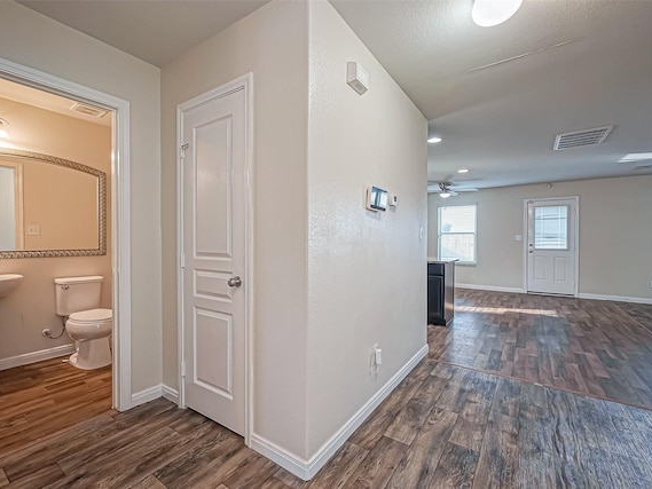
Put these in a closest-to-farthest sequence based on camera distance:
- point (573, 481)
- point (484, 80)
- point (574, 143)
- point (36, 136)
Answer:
1. point (573, 481)
2. point (484, 80)
3. point (36, 136)
4. point (574, 143)

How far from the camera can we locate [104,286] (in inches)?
133

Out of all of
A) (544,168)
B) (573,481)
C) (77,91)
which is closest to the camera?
(573,481)

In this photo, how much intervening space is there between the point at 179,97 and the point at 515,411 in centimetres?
321

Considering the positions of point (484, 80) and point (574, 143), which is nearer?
point (484, 80)

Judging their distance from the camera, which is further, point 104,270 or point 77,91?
point 104,270

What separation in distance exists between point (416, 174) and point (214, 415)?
2.52m

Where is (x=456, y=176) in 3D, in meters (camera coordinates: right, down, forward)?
(2.51, -1.30, 6.00)

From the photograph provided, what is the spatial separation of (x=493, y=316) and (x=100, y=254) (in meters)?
5.37

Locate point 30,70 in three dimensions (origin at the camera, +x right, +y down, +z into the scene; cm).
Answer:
(-166, -98, 176)

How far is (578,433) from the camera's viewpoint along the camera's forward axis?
6.29 feet

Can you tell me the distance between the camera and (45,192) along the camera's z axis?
3035 millimetres

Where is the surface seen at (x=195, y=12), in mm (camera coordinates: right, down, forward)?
(-727, -1295, 1744)

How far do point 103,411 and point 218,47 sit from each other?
98.3 inches

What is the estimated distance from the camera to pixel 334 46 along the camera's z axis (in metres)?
1.70

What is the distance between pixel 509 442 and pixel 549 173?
5.40 metres

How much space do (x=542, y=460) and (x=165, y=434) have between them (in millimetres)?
2135

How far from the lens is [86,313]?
287cm

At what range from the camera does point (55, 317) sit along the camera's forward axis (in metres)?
3.06

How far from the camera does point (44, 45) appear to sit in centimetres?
182

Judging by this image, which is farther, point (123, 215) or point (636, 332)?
point (636, 332)

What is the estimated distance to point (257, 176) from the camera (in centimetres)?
173

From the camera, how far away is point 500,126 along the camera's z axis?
3.39m
